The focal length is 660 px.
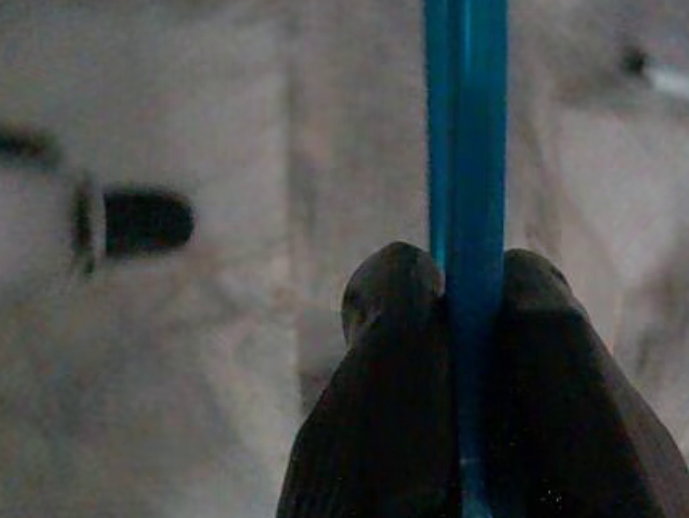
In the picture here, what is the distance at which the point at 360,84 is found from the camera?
0.706 metres

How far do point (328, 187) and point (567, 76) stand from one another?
31.5 centimetres

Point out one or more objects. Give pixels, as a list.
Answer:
- blue hanger (475, 52)

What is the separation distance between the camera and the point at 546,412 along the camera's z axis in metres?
0.064

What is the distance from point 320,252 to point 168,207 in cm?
16.1

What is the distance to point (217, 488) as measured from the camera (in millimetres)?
713

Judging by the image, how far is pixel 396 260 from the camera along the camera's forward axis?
0.093 meters

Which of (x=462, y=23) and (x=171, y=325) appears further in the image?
(x=171, y=325)

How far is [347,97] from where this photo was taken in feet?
2.311

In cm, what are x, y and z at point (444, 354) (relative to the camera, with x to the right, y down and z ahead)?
(1.1, 1.1, 7.4)

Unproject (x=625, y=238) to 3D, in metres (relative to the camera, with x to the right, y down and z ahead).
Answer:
(0.343, -0.026, 0.767)

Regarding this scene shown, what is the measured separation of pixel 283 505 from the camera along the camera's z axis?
6.2 centimetres

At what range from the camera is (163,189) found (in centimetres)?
68.4

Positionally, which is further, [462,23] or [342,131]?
[342,131]

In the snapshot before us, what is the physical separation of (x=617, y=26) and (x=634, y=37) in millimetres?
27

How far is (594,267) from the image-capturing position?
763 millimetres

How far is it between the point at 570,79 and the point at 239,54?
0.381 meters
